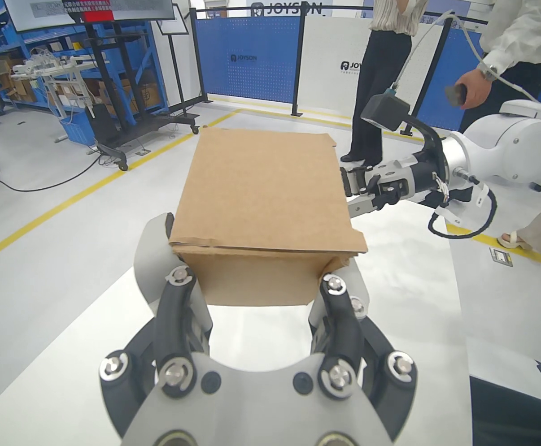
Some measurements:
The straight-line distance between the carton @ (263, 193) and pixel (421, 170) is 0.28 m.
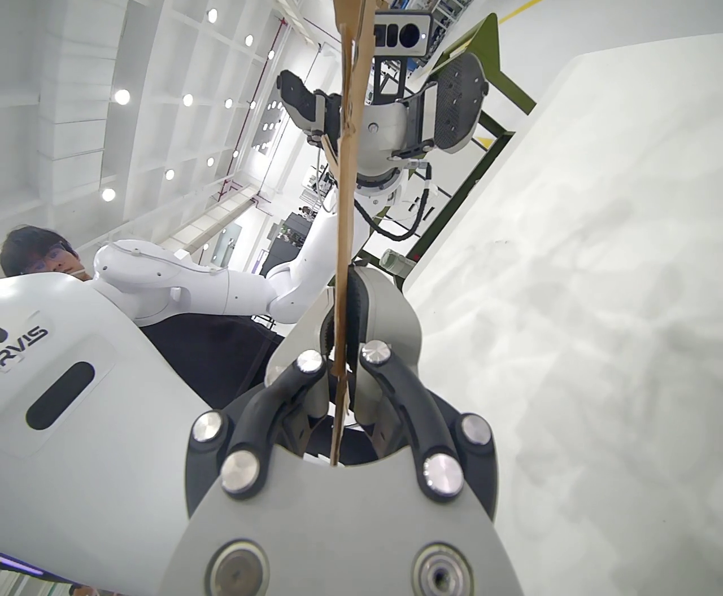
The straight-line distance between pixel (610, 498) and the cardboard @ (347, 198) is 0.32 m.
